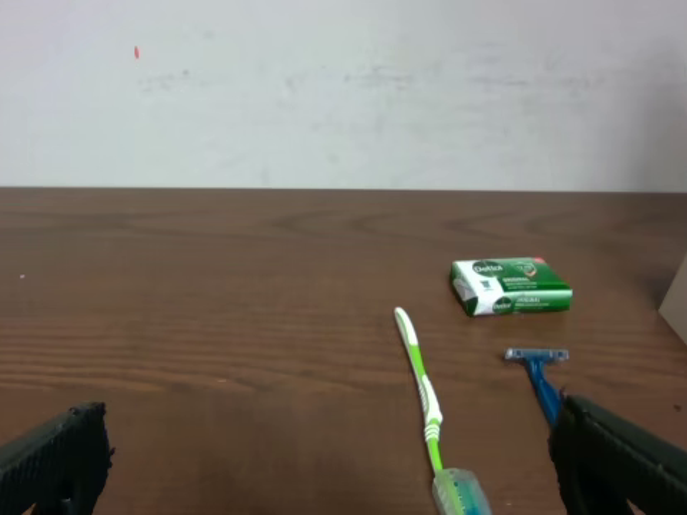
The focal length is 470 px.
Input: Is the camera more than 13 cm away from pixel (80, 429)?
(A) No
(B) Yes
Output: (A) No
Input: How far does the camera sit from pixel (385, 155)?
(A) 59.7 cm
(B) 32.5 cm
(C) 17.7 cm
(D) 109.7 cm
Output: (A) 59.7 cm
Input: What's the camera's distance to pixel (102, 209)?
(A) 90.4 cm
(B) 54.3 cm
(C) 32.6 cm
Output: (B) 54.3 cm
Input: How far is pixel (630, 417) from pixel (385, 155)?
(A) 55.2 cm
(B) 39.3 cm
(C) 19.9 cm
(D) 28.0 cm
Output: (B) 39.3 cm
